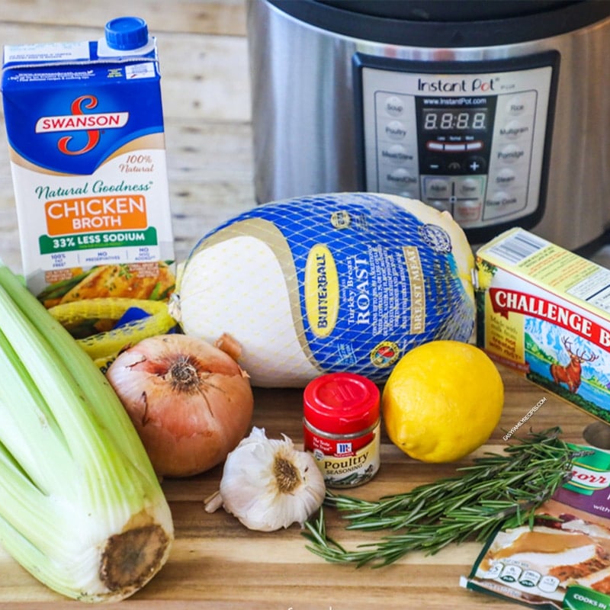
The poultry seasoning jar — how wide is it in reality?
42 millimetres
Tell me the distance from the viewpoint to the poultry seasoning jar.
884 millimetres
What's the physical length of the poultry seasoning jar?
63 millimetres
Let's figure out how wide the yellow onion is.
81 millimetres
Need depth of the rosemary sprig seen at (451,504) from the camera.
880 millimetres
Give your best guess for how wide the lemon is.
66 millimetres
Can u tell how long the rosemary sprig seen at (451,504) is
155 millimetres
